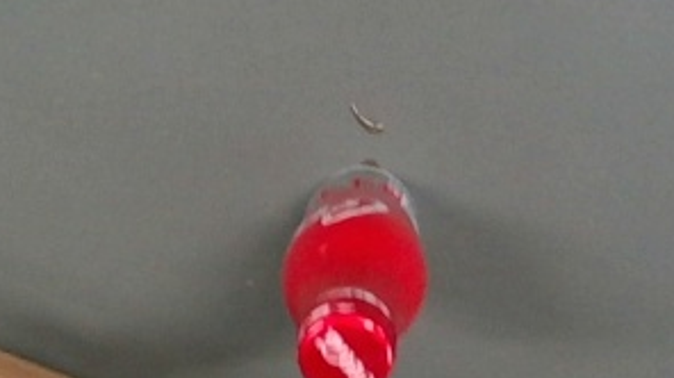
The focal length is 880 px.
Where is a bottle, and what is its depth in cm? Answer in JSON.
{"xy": [356, 272], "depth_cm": 27.9}
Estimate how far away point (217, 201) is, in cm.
41.5
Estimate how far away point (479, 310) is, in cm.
43.4
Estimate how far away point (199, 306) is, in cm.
42.9
